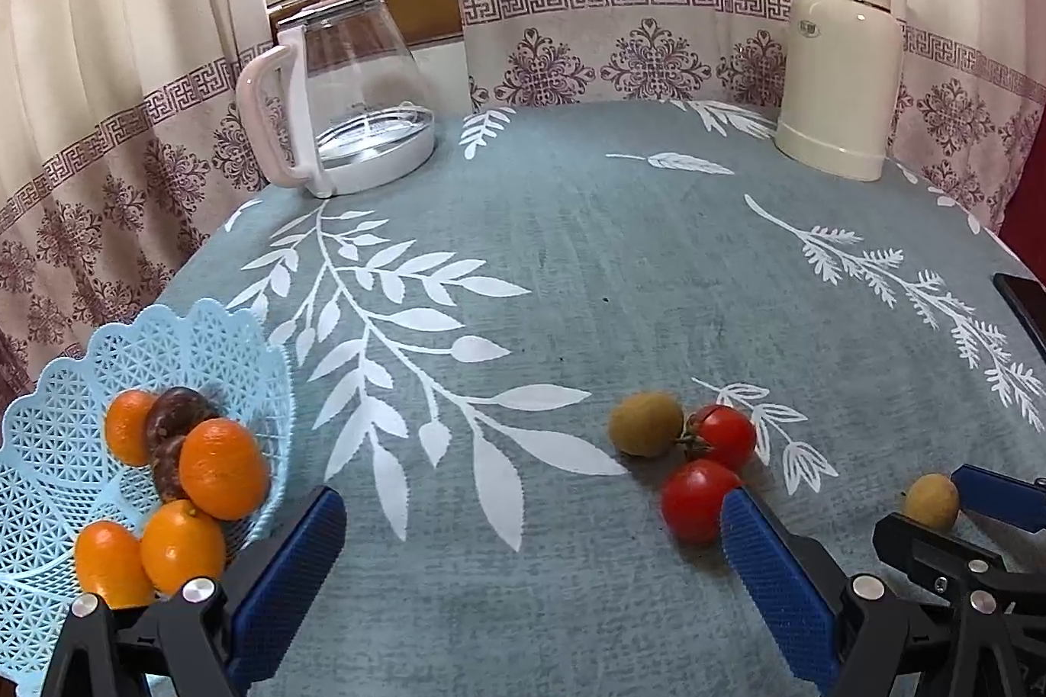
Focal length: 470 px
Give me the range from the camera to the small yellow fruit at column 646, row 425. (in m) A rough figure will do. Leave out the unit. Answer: 0.17
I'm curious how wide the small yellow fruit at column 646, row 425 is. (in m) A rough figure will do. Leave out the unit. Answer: 0.03
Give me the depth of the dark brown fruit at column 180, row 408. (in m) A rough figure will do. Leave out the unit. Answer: 0.17
